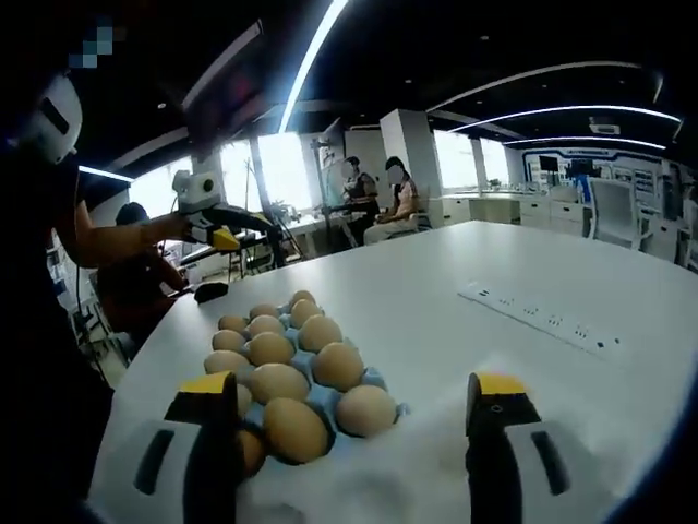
[request] Compute the depth of the spot at pixel <453, 347> in camera coordinates. Use m.
[reply] 0.167m.
[request] Compute the depth of the spot at pixel <493, 329> in camera coordinates. Use m.
[reply] 0.174m.
[request] Compute the depth of the spot at pixel <404, 419> in camera coordinates. Use m.
[reply] 0.099m.
[request] Compute the depth of the spot at pixel <304, 171> in camera coordinates. Use m.
[reply] 2.461m.
[request] Compute the depth of the spot at pixel <172, 145> in camera coordinates. Use m.
[reply] 1.834m.
[request] Compute the depth of the spot at pixel <548, 247> in camera coordinates. Use m.
[reply] 0.268m.
[request] Distance of the spot at pixel <453, 347> relative to the spot at pixel <404, 419>? Use m.
[reply] 0.088m.
